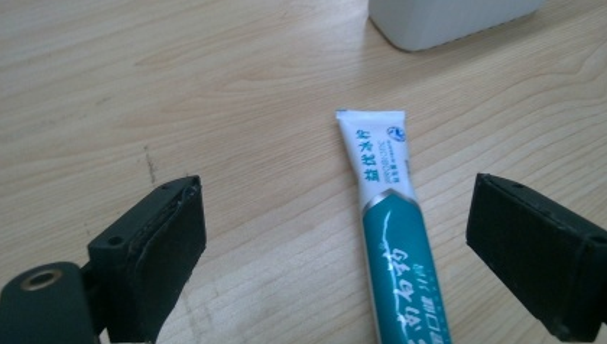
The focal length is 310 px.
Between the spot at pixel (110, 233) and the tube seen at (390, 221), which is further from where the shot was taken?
the tube seen at (390, 221)
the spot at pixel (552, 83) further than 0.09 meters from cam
yes
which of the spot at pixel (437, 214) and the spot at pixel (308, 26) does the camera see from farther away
the spot at pixel (308, 26)
